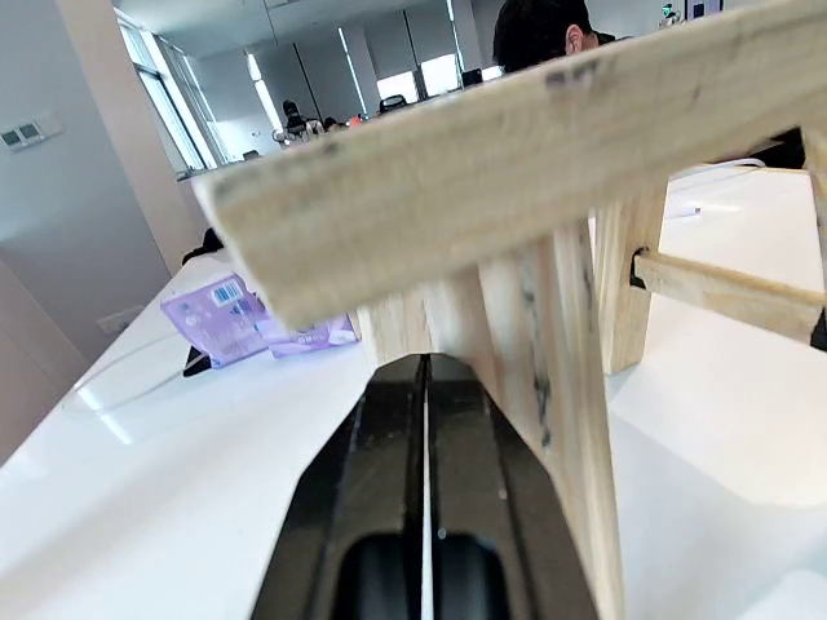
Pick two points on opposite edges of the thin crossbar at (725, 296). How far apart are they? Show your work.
True span ≈ 2.1 cm
Opposite edges: (721, 315), (732, 271)
Apparent span = √((732 - 721)² + (315 - 271)²) = 45 px
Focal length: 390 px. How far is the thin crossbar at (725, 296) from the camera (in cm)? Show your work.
Distance from the camera = focal length × true span / apparent span = 390 × 2.1 / 45 = 18.2 cm
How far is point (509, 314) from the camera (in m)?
0.095
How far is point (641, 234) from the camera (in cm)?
23.9
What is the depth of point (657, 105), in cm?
7.7
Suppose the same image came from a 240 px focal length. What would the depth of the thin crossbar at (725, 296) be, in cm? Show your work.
Distance from the camera = focal length × true span / apparent span = 240 × 2.1 / 45 = 11.2 cm
